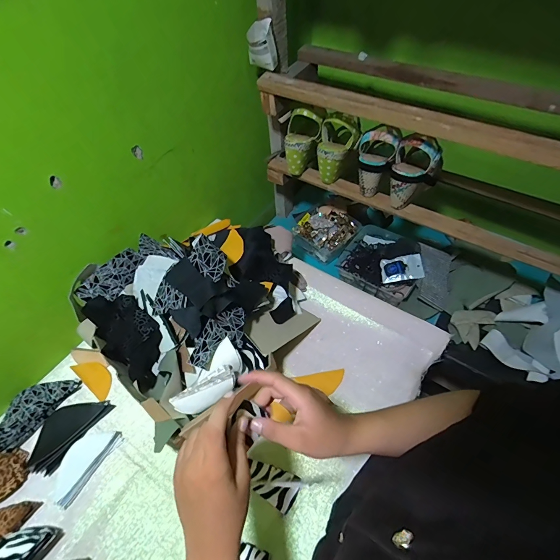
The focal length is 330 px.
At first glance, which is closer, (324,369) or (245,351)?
(245,351)

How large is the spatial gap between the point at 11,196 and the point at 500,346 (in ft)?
3.129

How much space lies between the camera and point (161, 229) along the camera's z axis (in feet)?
2.386

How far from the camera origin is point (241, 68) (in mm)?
710

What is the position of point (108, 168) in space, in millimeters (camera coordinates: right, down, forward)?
(-295, -192, 562)

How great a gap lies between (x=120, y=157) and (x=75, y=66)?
0.466 ft

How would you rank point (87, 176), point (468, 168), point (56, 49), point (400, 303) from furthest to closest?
point (400, 303) → point (468, 168) → point (87, 176) → point (56, 49)

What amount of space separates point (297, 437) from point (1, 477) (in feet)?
1.721

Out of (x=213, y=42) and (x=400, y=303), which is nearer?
(x=213, y=42)

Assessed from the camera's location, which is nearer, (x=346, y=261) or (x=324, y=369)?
(x=324, y=369)

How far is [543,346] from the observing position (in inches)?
27.39

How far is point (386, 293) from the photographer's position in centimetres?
80.5

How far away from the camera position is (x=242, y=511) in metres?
0.299

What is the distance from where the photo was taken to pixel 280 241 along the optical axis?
0.747m

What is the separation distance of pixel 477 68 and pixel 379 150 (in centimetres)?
26.1

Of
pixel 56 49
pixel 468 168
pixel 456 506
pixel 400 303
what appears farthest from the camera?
pixel 400 303

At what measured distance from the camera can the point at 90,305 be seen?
1.921 ft

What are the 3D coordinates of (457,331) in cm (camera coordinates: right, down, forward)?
(42.0, 12.1, 77.1)

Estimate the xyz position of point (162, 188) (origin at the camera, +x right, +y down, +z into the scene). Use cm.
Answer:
(-24.5, -19.0, 67.7)

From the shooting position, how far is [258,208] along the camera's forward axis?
1.037 meters

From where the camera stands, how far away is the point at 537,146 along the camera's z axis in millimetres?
469

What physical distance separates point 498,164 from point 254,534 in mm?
776

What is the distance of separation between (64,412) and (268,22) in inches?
32.42
